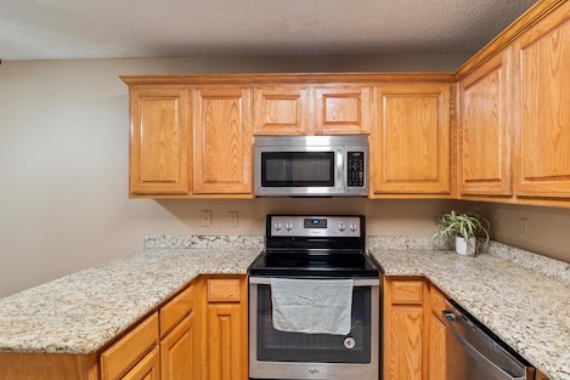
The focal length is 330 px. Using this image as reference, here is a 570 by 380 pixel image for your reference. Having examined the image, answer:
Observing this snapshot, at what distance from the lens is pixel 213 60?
2.59 meters

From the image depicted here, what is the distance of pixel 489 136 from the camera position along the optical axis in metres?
1.70

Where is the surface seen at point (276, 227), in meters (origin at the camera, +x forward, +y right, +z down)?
(2.46, -0.05, 0.27)

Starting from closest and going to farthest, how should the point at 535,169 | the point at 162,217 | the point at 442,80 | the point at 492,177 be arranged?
the point at 535,169
the point at 492,177
the point at 442,80
the point at 162,217

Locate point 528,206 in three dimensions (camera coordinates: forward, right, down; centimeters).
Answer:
(189, 145, 10)

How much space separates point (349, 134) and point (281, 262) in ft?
3.08

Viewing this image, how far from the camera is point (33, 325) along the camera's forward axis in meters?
1.15

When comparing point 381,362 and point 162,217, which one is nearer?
point 381,362

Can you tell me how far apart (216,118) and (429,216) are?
1689mm

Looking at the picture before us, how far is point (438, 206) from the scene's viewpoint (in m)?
2.44

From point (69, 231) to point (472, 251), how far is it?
2974 millimetres

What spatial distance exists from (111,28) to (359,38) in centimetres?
157

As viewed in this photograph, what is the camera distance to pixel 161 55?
8.52ft

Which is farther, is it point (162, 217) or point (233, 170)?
point (162, 217)

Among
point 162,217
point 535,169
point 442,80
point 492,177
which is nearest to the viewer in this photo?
point 535,169

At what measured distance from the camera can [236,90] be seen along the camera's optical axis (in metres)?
2.23

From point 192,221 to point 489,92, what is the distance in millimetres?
2157

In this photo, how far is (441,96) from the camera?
2.10 metres

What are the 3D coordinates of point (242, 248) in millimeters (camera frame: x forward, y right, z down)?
(2561, -310, 438)

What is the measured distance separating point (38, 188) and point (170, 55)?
1.47 meters

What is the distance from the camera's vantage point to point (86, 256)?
2745mm

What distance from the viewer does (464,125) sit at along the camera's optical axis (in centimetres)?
199

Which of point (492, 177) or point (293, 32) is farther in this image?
point (293, 32)
